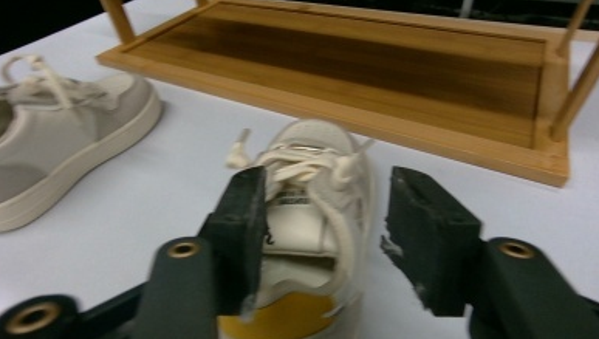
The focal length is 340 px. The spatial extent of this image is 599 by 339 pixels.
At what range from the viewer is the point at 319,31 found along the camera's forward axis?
39.9 cm

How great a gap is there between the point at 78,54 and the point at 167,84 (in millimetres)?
170

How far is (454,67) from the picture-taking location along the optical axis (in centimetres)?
31.6

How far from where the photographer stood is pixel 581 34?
349mm

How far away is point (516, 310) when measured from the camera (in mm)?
54

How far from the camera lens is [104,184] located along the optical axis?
9.67 inches

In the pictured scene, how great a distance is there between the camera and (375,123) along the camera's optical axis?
25.8 centimetres

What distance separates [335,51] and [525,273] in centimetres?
33.1

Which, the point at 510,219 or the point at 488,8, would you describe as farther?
the point at 488,8

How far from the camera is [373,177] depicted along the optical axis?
0.751ft

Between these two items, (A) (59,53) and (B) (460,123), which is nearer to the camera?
(B) (460,123)

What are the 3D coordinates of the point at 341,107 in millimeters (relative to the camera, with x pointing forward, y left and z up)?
(277, -34, 51)

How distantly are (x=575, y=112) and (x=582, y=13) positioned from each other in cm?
15.0

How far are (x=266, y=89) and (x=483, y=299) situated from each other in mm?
267

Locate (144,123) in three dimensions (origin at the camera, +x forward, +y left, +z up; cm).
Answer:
(27.6, 12.7, 3.8)

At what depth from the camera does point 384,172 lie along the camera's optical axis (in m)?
0.233

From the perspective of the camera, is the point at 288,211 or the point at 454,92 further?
the point at 454,92

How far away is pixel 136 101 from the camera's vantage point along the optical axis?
27.1cm

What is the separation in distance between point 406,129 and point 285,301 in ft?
0.619

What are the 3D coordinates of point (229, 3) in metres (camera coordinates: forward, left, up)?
(0.496, 0.103, 0.245)

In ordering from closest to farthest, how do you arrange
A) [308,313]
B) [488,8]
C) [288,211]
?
[308,313] → [288,211] → [488,8]

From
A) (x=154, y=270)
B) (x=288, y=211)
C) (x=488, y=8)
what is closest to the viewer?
(x=154, y=270)

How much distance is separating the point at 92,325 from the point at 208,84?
0.289 m
